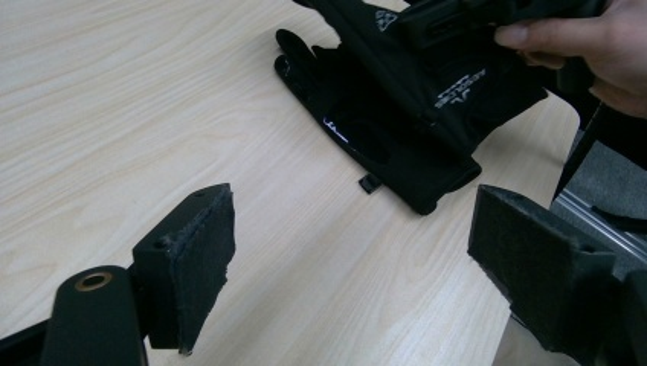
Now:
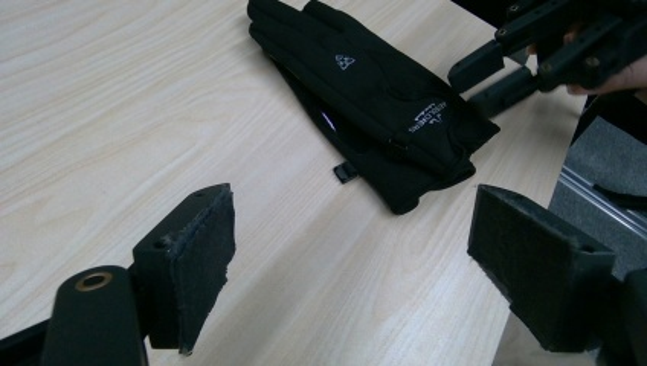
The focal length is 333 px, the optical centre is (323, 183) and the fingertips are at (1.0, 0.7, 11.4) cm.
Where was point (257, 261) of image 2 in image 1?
[272, 268]
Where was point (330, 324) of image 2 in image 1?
[340, 328]
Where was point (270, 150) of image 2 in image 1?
[287, 165]
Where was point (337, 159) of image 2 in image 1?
[359, 172]
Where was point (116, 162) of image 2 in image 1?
[145, 174]
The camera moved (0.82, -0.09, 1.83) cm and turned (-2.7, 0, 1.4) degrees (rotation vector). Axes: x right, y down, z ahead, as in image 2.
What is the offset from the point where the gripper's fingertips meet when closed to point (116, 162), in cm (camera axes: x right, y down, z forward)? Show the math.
Same point in image 1: (145, 174)
Lens distortion: small
With the camera's turn undone = (145, 174) rotated by (2.7, 0, -1.4) degrees = (144, 163)
Disparity in x = 144 - 116 = 28 px
Pixels from centre = 144 - 323 = -179 px
Depth = (focal length · move right - pixels from centre · move ahead) / disparity = (333 · 0.82 - (-179) · 1.83) / 28 = (273.06 - (-327.57)) / 28 = 600.63 / 28 = 21.5 cm
Right of the camera = (x - centre x) · depth / focal length = (116 - 323) · 21.5 / 333 = -13.4 cm
Down from the camera = (y - centre y) · depth / focal length = (162 - 183) · 21.5 / 333 = -1.4 cm
Offset = (right, down, depth) - fingertips = (-13.4, -1.4, 21.5) - (1.0, 0.7, 11.4) = (-14.4, -2.1, 10.1) cm
Between the fingers? no
